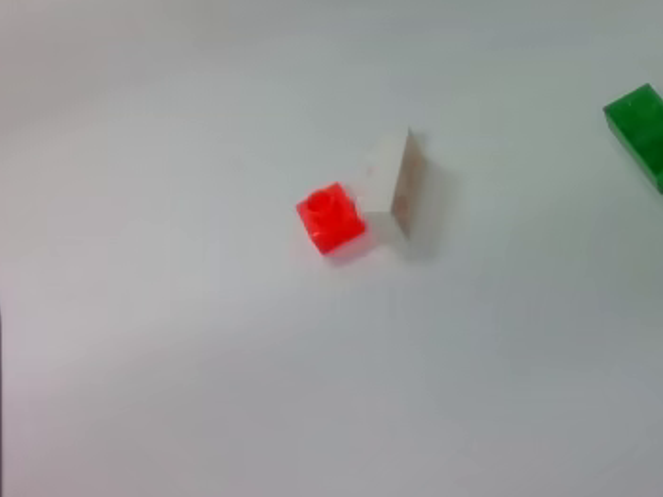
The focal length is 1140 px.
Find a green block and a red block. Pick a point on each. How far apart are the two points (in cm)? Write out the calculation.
Green block: at (656, 138), depth ≈ 32.2 cm
Red block: at (329, 214), depth ≈ 34.2 cm
Offset in the image plane ≈ 9.7 cm
Depth offset = 34.2 - 32.2 = 2.0 cm
Distance = sqrt(offset in the image plane^2 + depth offset^2) = sqrt(9.7^2 + 2.0^2) = 9.9 cm
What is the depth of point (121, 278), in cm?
36.4
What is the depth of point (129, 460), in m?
0.32
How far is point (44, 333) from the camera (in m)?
0.36
